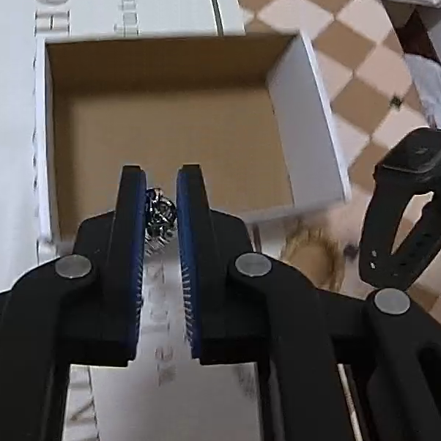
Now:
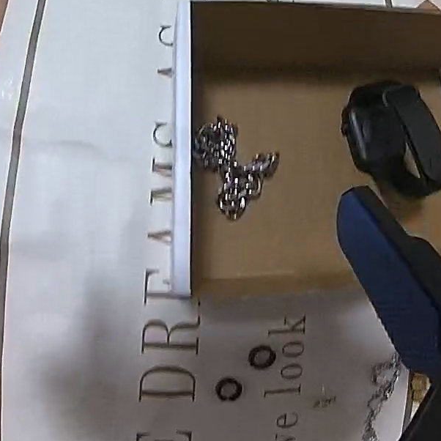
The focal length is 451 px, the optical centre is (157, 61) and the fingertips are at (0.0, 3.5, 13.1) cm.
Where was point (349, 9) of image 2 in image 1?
[166, 38]
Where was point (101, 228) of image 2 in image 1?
[1, 210]
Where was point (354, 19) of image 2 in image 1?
[174, 45]
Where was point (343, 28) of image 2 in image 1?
[169, 52]
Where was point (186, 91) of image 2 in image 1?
[41, 113]
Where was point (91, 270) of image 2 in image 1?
out of view
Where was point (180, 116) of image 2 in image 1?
[39, 131]
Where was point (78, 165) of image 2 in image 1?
out of view
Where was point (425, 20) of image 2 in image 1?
[233, 41]
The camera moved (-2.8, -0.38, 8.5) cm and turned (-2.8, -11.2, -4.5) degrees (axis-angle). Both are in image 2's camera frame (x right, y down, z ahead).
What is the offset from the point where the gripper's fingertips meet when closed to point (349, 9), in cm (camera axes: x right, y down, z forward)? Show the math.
Same point in image 1: (166, 38)
Lens distortion: too large to triangulate
Depth by eye ≈ 19.0 cm
Right of the camera ≈ 8.7 cm
Down from the camera ≈ -2.4 cm
From the fingertips = (right, down, depth) - fingertips = (8.7, -2.4, 19.0) - (0.0, 3.5, 13.1) = (8.7, -5.9, 5.9) cm
Between the fingers? no
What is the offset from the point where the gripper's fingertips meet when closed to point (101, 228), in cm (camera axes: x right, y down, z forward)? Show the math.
Same point in image 1: (1, 210)
Lens distortion: too large to triangulate
Depth by eye ≈ 21.5 cm
Right of the camera ≈ -2.8 cm
Down from the camera ≈ 8.4 cm
From the fingertips = (right, down, depth) - fingertips = (-2.8, 8.4, 21.5) - (0.0, 3.5, 13.1) = (-2.8, 4.9, 8.4) cm
Between the fingers? no
